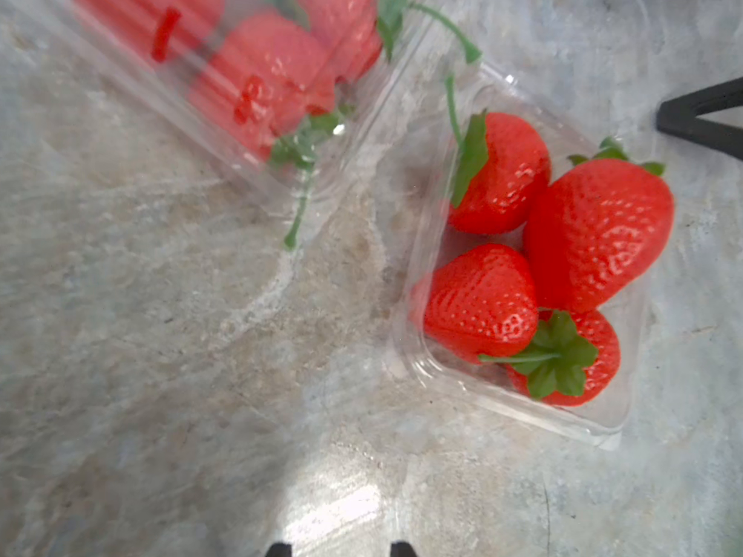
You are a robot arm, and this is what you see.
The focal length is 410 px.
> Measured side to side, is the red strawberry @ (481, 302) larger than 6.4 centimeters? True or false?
false
